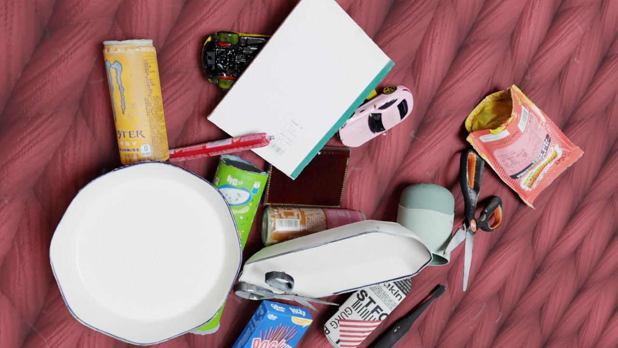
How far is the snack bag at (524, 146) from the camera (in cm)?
71.3
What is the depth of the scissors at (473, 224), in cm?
67.6
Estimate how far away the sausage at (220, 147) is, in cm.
56.8
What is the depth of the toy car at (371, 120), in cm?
63.0
